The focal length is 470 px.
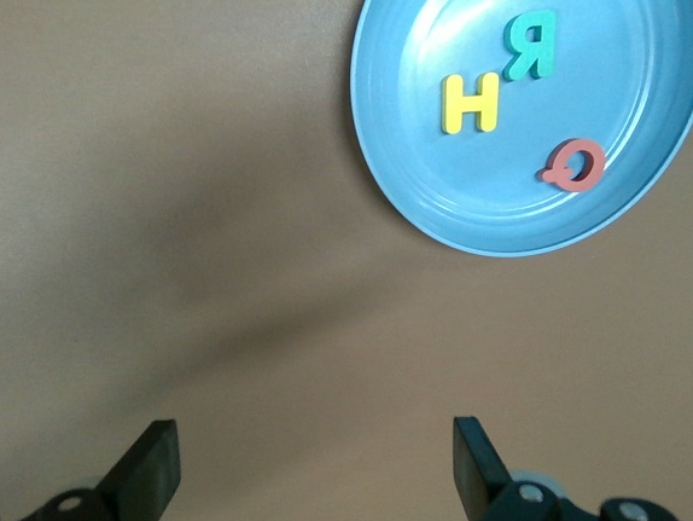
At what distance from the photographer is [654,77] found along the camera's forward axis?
0.263 metres

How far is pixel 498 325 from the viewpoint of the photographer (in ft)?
1.069

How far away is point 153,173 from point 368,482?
0.277m

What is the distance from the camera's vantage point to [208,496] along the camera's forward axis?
35.4 centimetres

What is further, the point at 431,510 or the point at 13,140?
the point at 431,510

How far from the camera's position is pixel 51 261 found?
276 mm

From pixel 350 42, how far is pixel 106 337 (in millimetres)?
233

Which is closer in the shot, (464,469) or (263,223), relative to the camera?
(464,469)

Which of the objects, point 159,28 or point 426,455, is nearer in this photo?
point 159,28

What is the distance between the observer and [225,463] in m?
0.344

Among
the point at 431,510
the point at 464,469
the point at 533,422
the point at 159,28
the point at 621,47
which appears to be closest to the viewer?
the point at 464,469

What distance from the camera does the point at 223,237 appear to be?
28.2cm

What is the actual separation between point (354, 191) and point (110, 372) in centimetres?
19.9

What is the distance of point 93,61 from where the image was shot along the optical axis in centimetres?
24.0

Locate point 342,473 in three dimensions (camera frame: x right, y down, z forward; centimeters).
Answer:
(-0.3, 16.3, 36.0)

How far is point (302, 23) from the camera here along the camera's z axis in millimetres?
244

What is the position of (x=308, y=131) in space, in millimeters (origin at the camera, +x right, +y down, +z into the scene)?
(-22, -73, 264)

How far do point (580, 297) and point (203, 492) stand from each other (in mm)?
310

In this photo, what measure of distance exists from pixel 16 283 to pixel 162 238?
3.63 inches

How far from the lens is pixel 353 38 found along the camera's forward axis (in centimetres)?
24.9

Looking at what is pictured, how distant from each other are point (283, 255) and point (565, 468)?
297mm

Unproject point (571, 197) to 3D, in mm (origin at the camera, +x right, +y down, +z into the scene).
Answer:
(139, -39, 286)

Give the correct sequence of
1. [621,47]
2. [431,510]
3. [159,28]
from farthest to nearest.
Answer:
1. [431,510]
2. [621,47]
3. [159,28]
